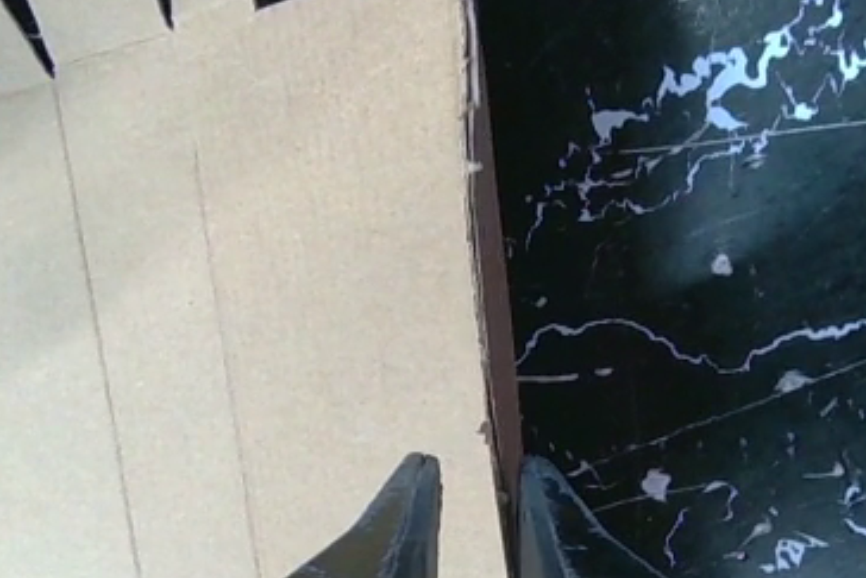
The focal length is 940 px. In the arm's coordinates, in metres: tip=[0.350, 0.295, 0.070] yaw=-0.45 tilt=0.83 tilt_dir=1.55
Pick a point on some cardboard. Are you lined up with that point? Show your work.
Cardboard: pixel (141, 303)
Spot straight below the gripper: (598, 415)
Error right in the picture ≈ -0.129 m
Error up in the picture ≈ 0.022 m
Picture right, in the arm's axes = (cos(yaw), sin(yaw)) = (cos(-0.45), sin(-0.45)) = (0.900, -0.435)
Picture up, in the arm's axes = (-sin(yaw), cos(yaw)) = (0.435, 0.900)
Move = error right × picture right + error up × picture up = -0.129 × (0.900, -0.435) + 0.022 × (0.435, 0.900) = (-0.107, 0.076) m
Goal = tip + move = (0.350, 0.295) + (-0.107, 0.076) = (0.243, 0.371) m
Length of the move = √((-0.107)² + 0.076²) = 0.131 m
Lined up (within 0.02 m)? 0.131 ≥ 0.02, so no
